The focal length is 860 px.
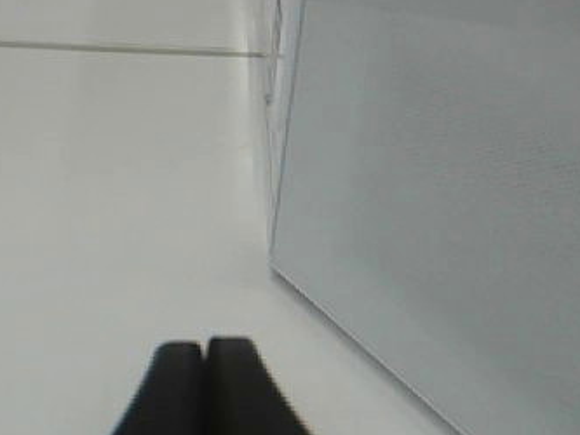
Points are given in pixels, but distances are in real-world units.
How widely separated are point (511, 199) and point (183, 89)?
1.124 ft

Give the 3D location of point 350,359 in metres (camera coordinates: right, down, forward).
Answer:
(0.033, 0.077, 0.478)

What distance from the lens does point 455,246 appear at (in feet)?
1.28

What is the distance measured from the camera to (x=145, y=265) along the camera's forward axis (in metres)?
0.51

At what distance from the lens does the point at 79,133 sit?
23.38 inches

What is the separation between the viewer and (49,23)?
2.269ft

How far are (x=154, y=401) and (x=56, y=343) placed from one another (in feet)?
1.26

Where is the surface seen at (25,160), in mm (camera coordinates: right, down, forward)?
(-179, -38, 568)

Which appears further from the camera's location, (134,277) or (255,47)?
(255,47)

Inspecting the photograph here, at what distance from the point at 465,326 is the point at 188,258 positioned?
182 mm

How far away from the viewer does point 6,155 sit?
571 mm

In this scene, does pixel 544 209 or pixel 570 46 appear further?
pixel 544 209

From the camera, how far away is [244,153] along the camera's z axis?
594mm

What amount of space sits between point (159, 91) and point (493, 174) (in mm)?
342

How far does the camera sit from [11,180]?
0.55 metres

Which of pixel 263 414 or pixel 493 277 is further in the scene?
pixel 493 277

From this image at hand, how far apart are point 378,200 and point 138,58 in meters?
0.32

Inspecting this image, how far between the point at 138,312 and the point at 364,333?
0.13 m

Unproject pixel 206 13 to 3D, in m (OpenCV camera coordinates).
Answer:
(-0.071, -0.174, 0.722)

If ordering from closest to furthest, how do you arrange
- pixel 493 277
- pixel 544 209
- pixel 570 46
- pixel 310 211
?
pixel 570 46
pixel 544 209
pixel 493 277
pixel 310 211

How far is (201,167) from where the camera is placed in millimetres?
580

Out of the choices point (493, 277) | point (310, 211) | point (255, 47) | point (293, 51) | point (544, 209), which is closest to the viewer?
point (544, 209)

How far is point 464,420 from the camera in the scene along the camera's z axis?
17.42 inches
